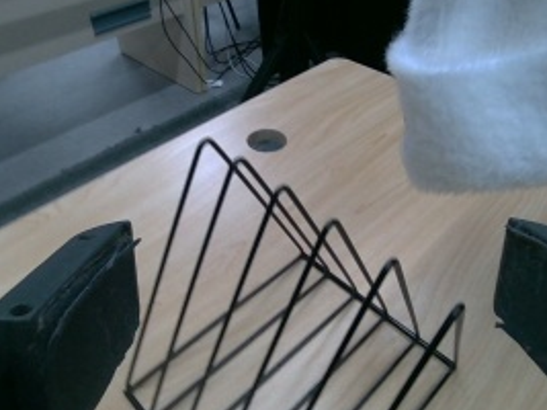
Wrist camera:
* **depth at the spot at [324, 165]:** 51.7 centimetres
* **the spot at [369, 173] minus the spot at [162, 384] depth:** 19.9 centimetres
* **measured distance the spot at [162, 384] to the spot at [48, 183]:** 125.8 centimetres
